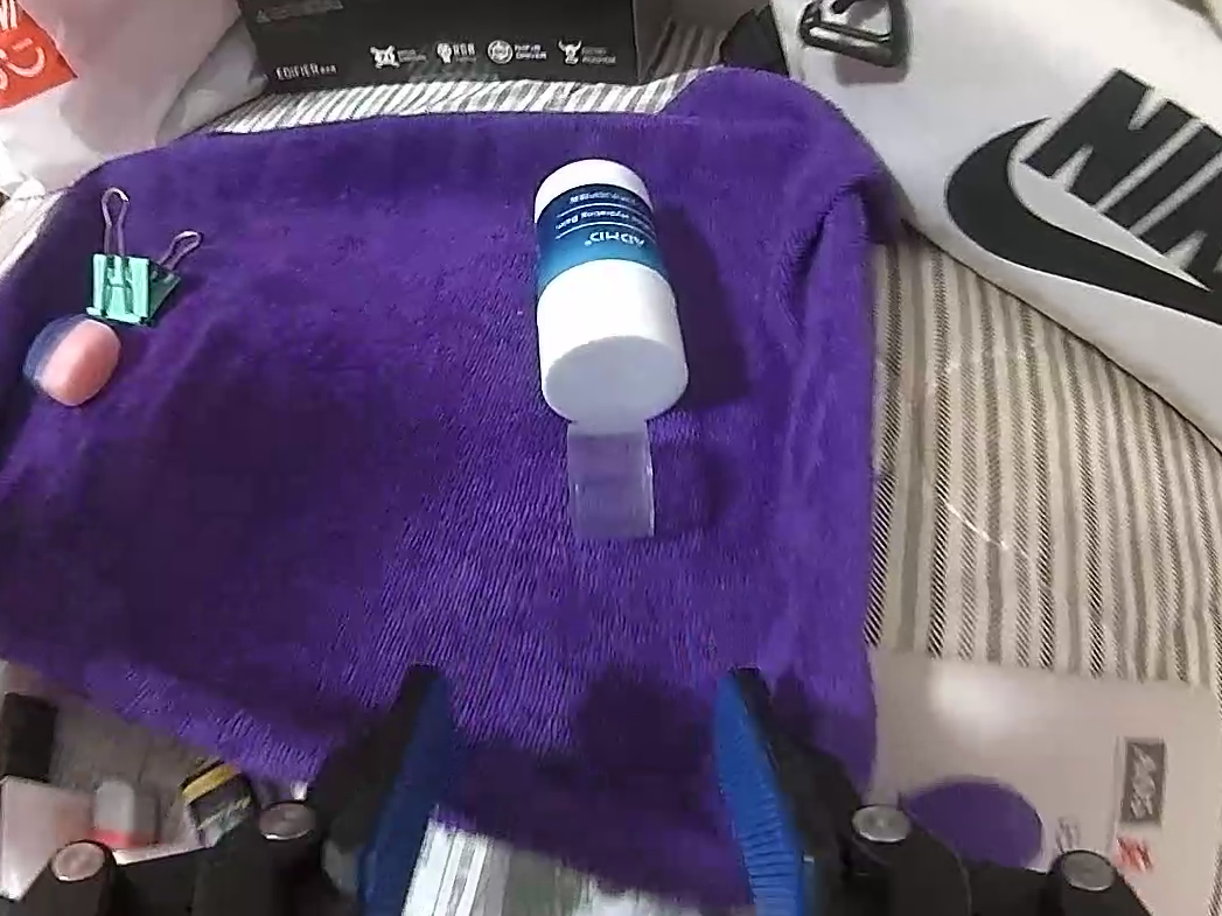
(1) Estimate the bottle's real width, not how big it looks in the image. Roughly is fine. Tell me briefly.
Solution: 3 cm or so.
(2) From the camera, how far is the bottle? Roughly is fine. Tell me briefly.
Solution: Maybe 17 cm.
